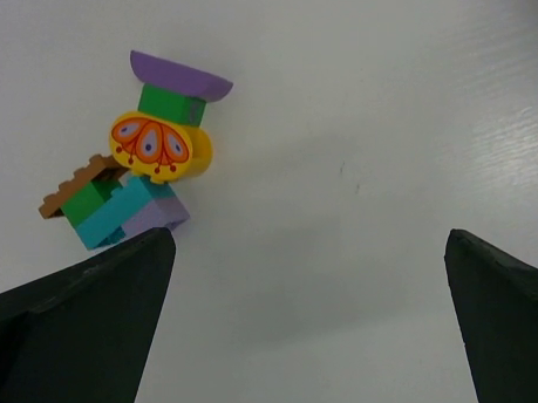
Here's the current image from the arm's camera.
camera fixed. does the purple brick located at [165, 211] move left or right to get centred horizontally?
[A] left
[B] right
[B] right
Considering only straight-line distance, is the green brick located at [176, 108] more than 10 centimeters from the gripper's fingertips?
[A] No
[B] Yes
[B] Yes
If someone slid the purple brick located at [165, 211] over to the green brick located at [176, 108], would it travel up or down in the frame?
[A] down
[B] up
[B] up
